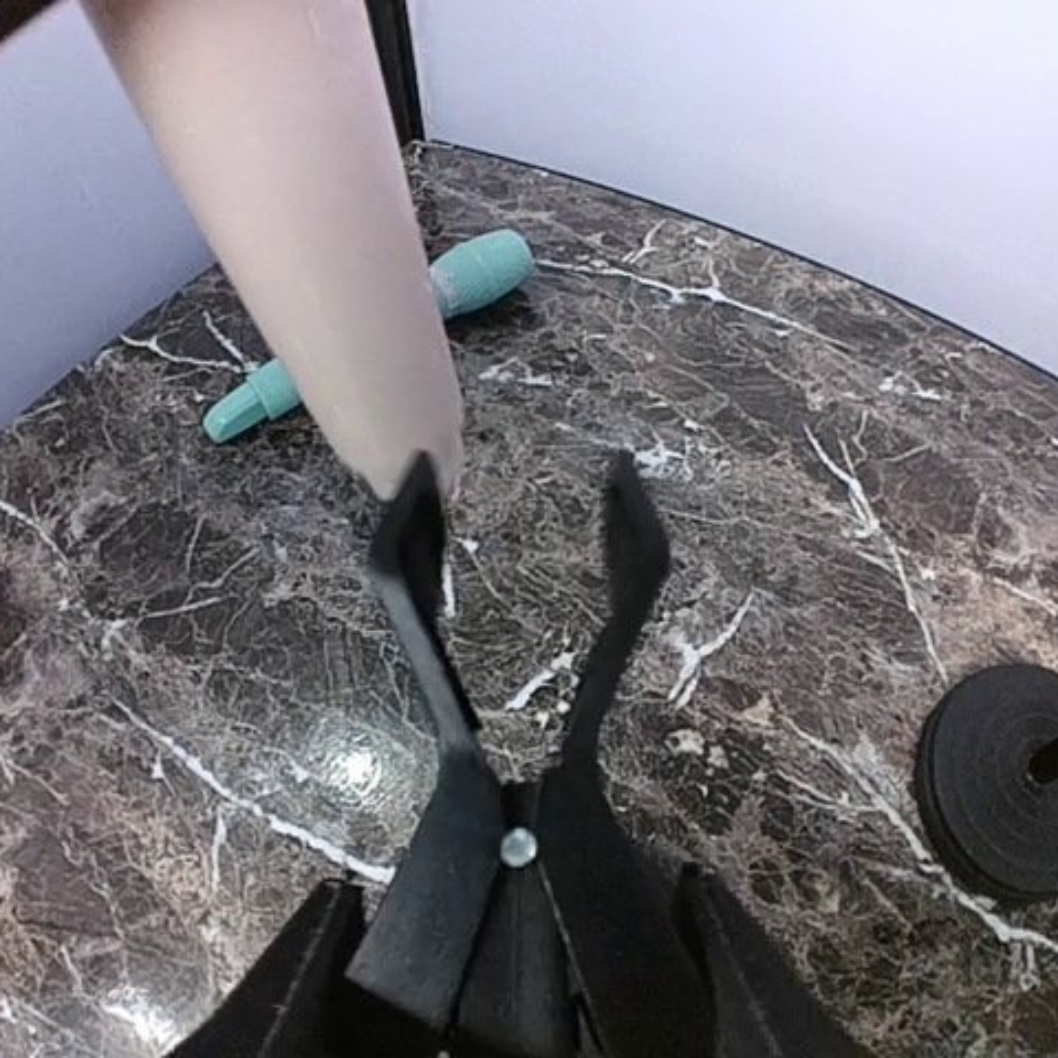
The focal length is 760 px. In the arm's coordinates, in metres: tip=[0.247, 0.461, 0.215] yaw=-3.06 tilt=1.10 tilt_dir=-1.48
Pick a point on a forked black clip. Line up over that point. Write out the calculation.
Forked black clip: at (494, 818)
Going straight down, the gripper lands at: (539, 987)
Error right in the picture ≈ -0.001 m
Error up in the picture ≈ 0.008 m
Picture right, in the arm's axes = (cos(yaw), sin(yaw)) = (cos(-3.06), sin(-3.06)) = (-0.997, -0.082)
Picture up, in the arm's axes = (-sin(yaw), cos(yaw)) = (0.082, -0.997)
Move = error right × picture right + error up × picture up = -0.001 × (-0.997, -0.082) + 0.008 × (0.082, -0.997) = (0.002, -0.008) m
Target = tip + move = (0.247, 0.461) + (0.002, -0.008) = (0.249, 0.453) m
Length of the move = √(0.002² + (-0.008)²) = 0.008 m
Lined up before the move (within 0.02 m)? 0.008 < 0.02, so yes
